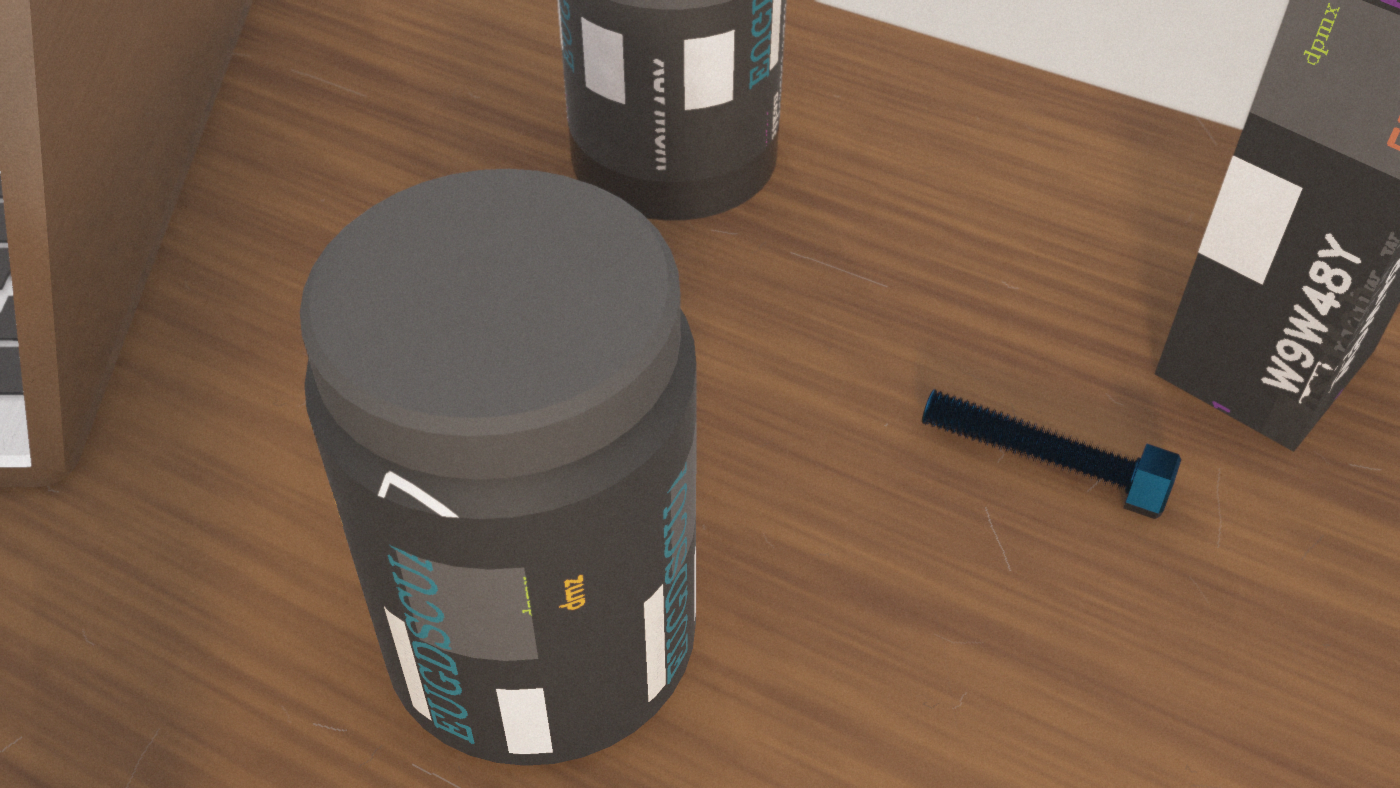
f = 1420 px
Input: What depth does the camera see the surface at 892,291 at in m?
Output: ~0.405 m
Input: Need depth of the bolt located at 1003,432 from the camera. [m]
Output: ~0.356 m
Input: Along the viewing direction, how far away is the jar located at 512,456 in m?
Output: ~0.228 m
Input: The surface at 753,159 is how far from the jar located at 512,456 in m?
Output: ~0.213 m
Input: Please tell me the depth of the surface at 1383,123 as seen from the camera. [m]
Output: ~0.298 m
Input: I need to know if the surface at 563,136 is closer than 0.8 m to the camera. Write 1 for yes and 0 for no.
Output: 1
